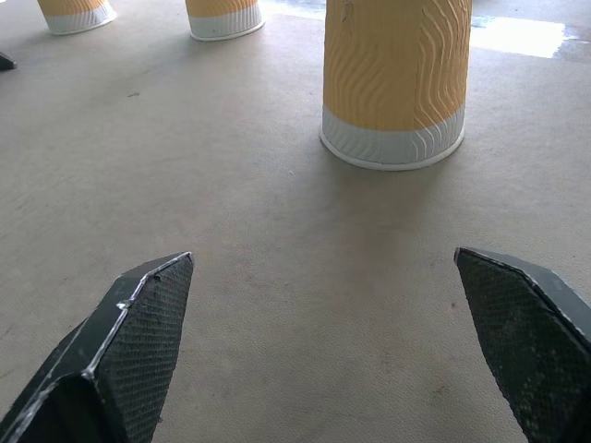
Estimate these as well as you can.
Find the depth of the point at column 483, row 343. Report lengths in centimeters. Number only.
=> 9.1
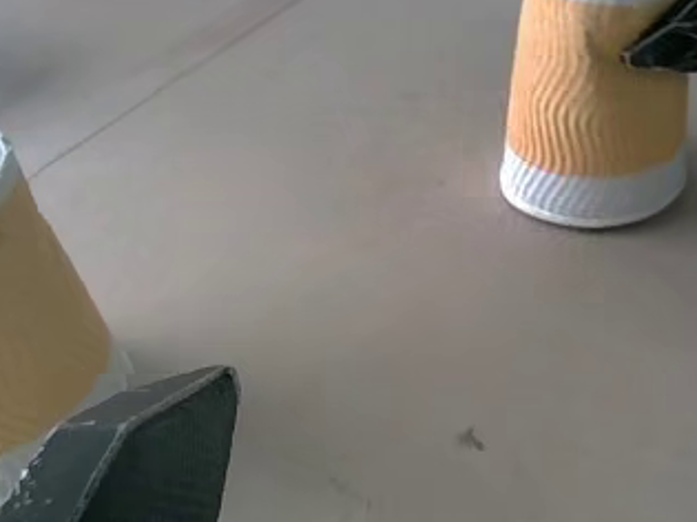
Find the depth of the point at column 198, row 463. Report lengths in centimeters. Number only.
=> 8.7
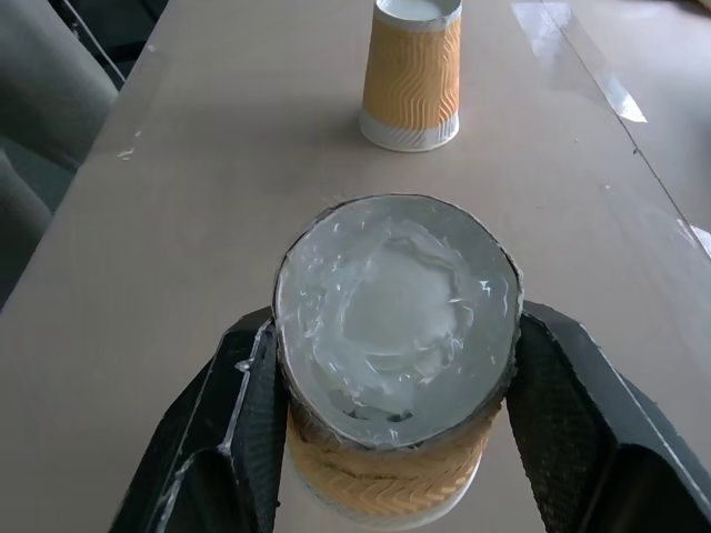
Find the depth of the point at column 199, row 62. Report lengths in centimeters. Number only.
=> 37.6
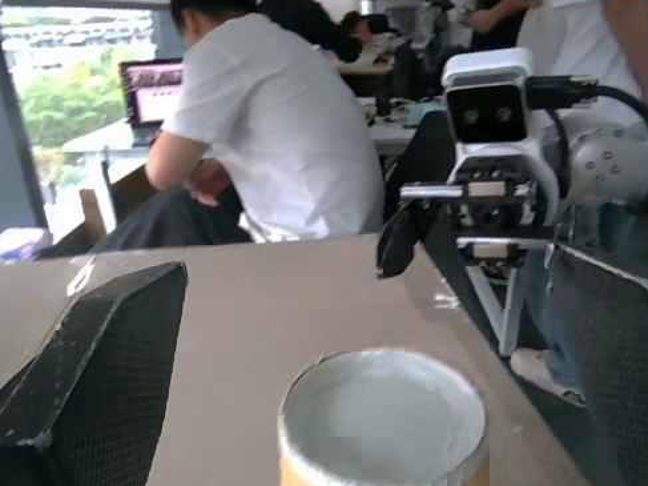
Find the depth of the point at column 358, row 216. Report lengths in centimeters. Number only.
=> 98.3
